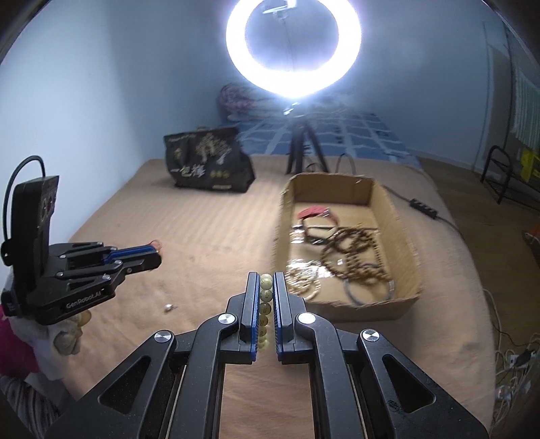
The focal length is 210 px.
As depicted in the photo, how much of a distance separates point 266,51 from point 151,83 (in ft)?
1.997

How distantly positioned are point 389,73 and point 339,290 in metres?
1.642

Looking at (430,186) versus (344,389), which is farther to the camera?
(430,186)

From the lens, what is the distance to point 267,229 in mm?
366

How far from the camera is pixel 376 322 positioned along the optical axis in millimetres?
210

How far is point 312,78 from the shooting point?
0.301 m

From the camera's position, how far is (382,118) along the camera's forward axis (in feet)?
4.195

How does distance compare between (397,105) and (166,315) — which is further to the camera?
(397,105)

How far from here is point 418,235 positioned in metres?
0.306

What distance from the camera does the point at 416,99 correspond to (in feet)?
3.486

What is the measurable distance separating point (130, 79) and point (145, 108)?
14.8 cm

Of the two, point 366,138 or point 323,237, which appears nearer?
point 323,237

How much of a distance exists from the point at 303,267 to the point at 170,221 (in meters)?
0.298

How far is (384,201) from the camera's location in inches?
12.20

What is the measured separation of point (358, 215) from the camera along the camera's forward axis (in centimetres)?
36.1

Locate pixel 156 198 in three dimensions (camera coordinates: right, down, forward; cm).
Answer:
(-29.2, -7.0, 50.2)

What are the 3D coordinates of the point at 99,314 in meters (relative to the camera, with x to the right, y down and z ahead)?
(-0.283, 0.153, 0.245)
